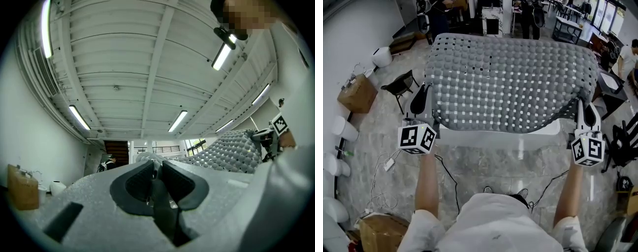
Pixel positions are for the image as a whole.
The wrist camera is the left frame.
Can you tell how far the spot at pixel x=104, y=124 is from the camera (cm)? 256.2 centimeters
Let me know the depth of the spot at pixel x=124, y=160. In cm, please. 393.0 centimeters
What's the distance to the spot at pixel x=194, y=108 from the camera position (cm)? 238.6 centimeters
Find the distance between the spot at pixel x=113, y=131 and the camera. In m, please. 3.050 meters
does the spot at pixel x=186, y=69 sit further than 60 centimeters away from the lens Yes
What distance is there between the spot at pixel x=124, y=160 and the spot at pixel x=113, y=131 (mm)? 2064 millimeters
